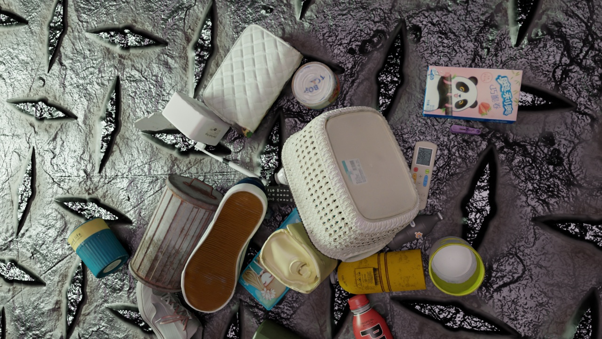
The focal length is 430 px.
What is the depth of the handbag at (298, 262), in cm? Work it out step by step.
Edge pixels: (270, 234), (319, 284)
Physical span parallel to the image plane ≈ 12.1 cm
Apparent span = √((319 − 270)² + (284 − 234)²) = 70 px
Distance = focal length × physical span ÷ apparent span = 430 × 12.1 ÷ 70 = 74.3 cm
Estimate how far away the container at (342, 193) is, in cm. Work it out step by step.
Edge pixels: (324, 112), (379, 250)
Physical span parallel to the image plane ≈ 24.7 cm
Apparent span = √((379 − 324)² + (250 − 112)²) = 149 px
Distance = focal length × physical span ÷ apparent span = 430 × 24.7 ÷ 149 = 71.3 cm
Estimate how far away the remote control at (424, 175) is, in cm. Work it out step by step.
Edge pixels: (432, 142), (419, 210)
Physical span parallel to the image plane ≈ 12.5 cm
Apparent span = √((432 − 419)² + (210 − 142)²) = 69 px
Distance = focal length × physical span ÷ apparent span = 430 × 12.5 ÷ 69 = 77.9 cm
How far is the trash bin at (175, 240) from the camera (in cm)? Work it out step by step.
Edge pixels: (199, 179), (150, 287)
Physical span parallel to the image plane ≈ 23.4 cm
Apparent span = √((199 − 150)² + (287 − 179)²) = 119 px
Distance = focal length × physical span ÷ apparent span = 430 × 23.4 ÷ 119 = 84.6 cm
